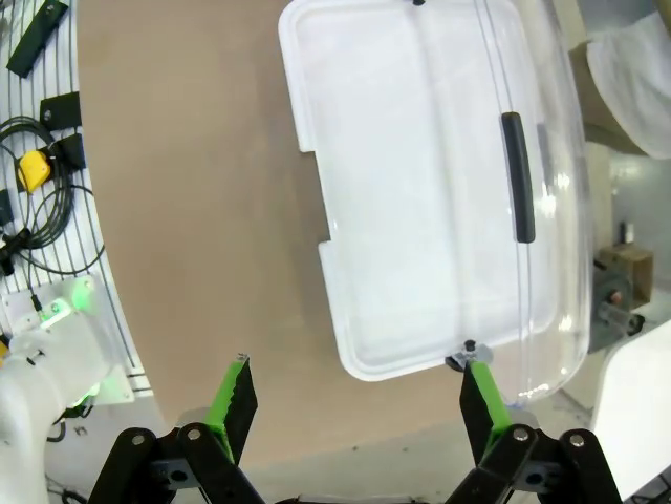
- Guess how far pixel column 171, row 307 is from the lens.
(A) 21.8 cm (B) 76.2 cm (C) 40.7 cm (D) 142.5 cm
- (C) 40.7 cm
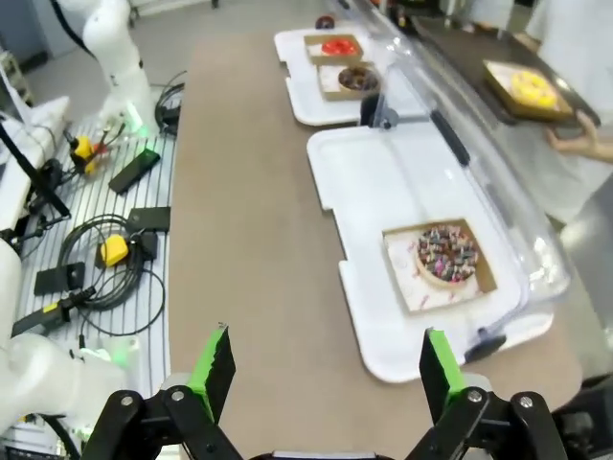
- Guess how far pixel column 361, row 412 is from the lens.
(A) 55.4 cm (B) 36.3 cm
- (B) 36.3 cm
